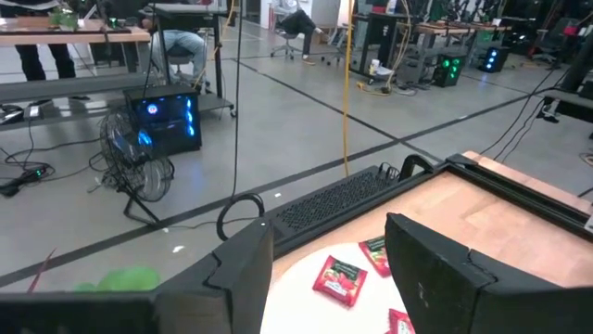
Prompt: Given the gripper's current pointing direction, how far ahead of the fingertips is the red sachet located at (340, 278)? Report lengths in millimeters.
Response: About 265 mm.

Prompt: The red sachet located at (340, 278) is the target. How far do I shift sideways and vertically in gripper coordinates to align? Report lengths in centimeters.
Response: Move the gripper 5.0 cm to the right and 24.6 cm down.

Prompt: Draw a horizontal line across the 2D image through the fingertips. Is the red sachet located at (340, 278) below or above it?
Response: The red sachet located at (340, 278) appears below the fingertips in the 2D image.

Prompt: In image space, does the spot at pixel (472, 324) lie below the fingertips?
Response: Yes.

